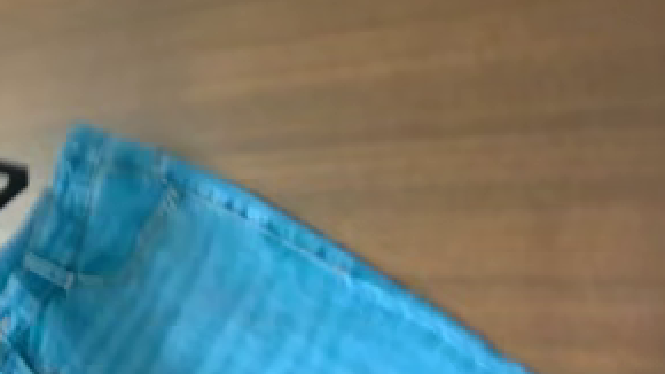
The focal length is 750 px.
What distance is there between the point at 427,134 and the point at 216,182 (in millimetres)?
151

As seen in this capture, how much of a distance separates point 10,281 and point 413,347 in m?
0.305

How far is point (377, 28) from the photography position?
0.566 m

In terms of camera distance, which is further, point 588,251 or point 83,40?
point 83,40

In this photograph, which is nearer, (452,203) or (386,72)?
(452,203)

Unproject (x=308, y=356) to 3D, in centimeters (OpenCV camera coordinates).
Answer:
(-1.7, 10.8, 48.7)

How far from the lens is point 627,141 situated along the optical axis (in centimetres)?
49.8

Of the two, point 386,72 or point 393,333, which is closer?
point 393,333

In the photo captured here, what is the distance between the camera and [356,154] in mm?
532

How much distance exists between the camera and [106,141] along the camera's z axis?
1.895 feet

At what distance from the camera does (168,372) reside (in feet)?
1.644

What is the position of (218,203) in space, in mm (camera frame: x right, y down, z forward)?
(-83, 12, 538)

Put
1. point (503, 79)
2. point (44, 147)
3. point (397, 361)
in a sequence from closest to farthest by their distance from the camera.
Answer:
point (397, 361) < point (503, 79) < point (44, 147)

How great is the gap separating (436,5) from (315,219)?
18.1cm

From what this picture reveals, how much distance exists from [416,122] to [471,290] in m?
0.120

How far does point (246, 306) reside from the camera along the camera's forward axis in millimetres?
507

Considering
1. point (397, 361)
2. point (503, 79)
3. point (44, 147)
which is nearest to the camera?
point (397, 361)

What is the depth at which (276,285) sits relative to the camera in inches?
19.99

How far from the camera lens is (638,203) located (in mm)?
483

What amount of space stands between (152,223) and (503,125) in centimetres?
25.4

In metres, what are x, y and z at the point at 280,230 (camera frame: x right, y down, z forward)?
(-0.037, 0.030, 0.520)

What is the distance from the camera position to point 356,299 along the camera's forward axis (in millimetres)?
494

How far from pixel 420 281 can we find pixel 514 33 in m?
0.184
